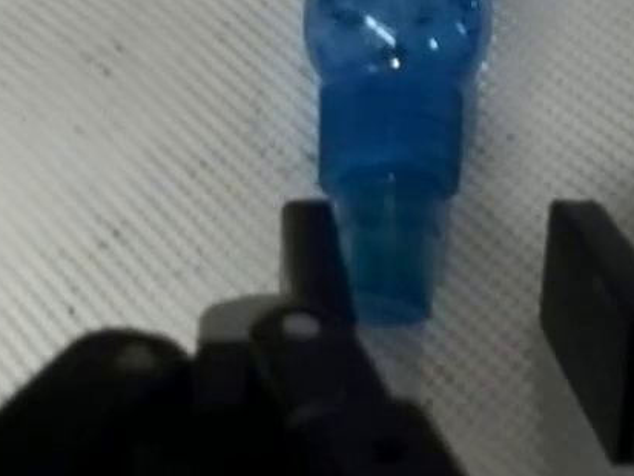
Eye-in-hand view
Input: how much behind the spot at pixel 344,393 is the spot at pixel 628,106
Report lengths in mm. Format: JSON
Output: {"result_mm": 87}
Input: Measure the straight-line distance from the spot at pixel 3,223 to the cap seen at 392,255. Report lengths in mm. Format: JSON
Output: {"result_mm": 67}
Input: Estimate the camera's range to the cap seen at 392,255. Report lengths in mm. Format: JSON
Output: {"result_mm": 174}
Input: Checking: how far is the spot at pixel 266,215 from my camera right now? Report lengths in mm. Format: JSON
Output: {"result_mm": 190}
Input: Quick one: depth of the spot at pixel 20,360? Report lengths in mm. Format: JSON
Output: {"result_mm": 182}
Input: Need depth of the spot at pixel 3,223 from the camera. Report lengths in mm. Format: JSON
Output: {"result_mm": 190}
Input: What's the camera depth reading for the spot at pixel 406,148? Report lengths in mm. Format: JSON
Output: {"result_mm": 175}
